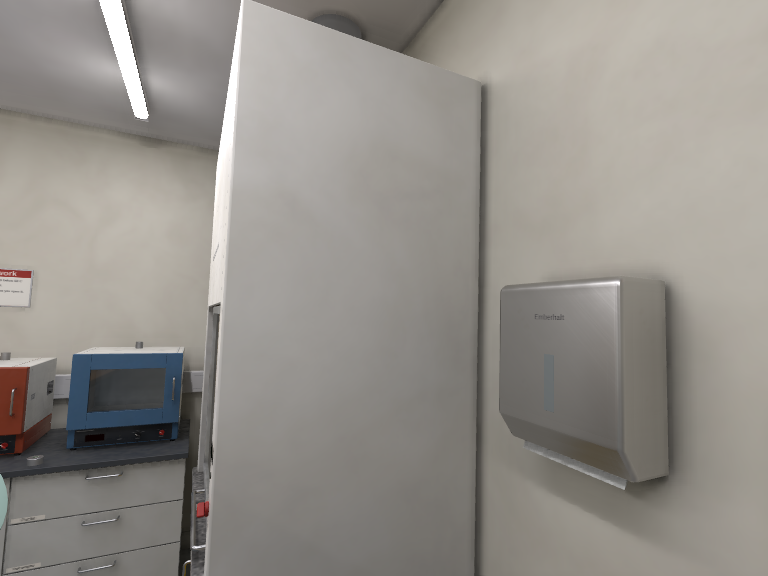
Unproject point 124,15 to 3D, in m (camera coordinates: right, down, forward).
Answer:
(-1.008, -1.059, 1.539)

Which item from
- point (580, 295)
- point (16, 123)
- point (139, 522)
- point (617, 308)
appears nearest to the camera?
point (617, 308)

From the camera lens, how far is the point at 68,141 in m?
2.484

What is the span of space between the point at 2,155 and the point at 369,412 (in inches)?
111.18

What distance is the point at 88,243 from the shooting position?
2500mm

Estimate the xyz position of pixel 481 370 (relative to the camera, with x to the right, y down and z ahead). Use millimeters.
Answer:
(280, 237, 1138)

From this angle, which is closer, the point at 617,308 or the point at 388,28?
the point at 617,308

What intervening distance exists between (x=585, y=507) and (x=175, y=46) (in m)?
2.229

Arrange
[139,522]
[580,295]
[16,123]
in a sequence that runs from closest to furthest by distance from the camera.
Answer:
[580,295] < [139,522] < [16,123]

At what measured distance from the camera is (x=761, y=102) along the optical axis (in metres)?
0.598

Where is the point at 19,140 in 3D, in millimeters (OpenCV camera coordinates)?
(-2192, -887, 2381)

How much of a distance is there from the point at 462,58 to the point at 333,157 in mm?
677

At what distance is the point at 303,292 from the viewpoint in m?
0.930

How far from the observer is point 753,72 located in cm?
60.9

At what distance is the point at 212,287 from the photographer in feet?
4.871

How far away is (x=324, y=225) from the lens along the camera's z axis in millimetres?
961

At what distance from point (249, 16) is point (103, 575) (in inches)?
96.80

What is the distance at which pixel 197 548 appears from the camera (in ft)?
3.759

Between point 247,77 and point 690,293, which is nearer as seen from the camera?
point 690,293

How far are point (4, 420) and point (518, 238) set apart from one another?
242.3cm

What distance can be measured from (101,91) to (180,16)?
90.9 centimetres

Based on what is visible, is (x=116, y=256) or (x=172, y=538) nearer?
(x=172, y=538)

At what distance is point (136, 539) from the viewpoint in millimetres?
1960
